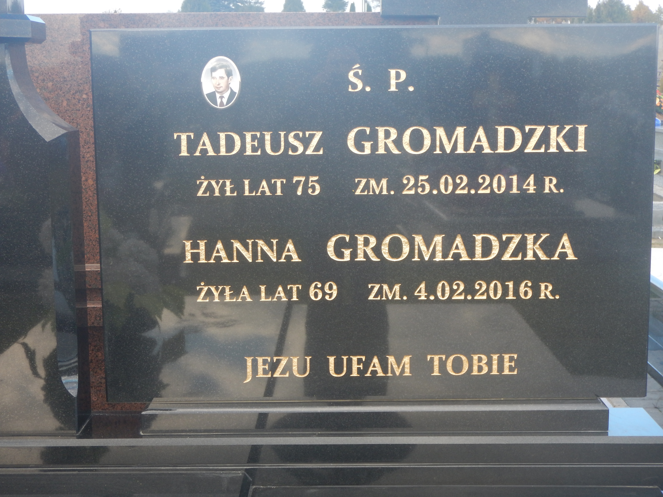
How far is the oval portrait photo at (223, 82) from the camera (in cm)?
245.1
